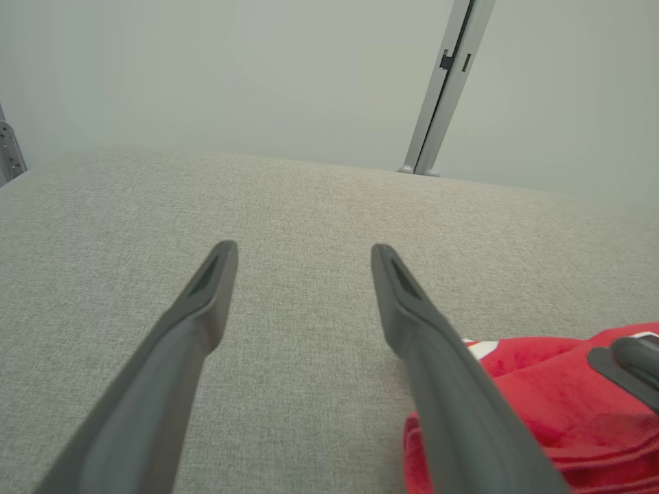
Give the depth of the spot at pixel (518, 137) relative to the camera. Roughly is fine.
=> Roughly 32 in from the viewpoint.
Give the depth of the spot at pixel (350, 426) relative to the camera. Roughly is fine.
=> Roughly 7 in from the viewpoint.
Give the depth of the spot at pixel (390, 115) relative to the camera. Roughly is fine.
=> Roughly 30 in from the viewpoint.
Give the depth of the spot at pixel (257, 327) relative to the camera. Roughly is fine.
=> Roughly 9 in from the viewpoint.
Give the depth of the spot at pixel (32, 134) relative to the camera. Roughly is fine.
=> Roughly 28 in from the viewpoint.
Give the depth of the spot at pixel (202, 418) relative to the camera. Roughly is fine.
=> Roughly 7 in from the viewpoint.
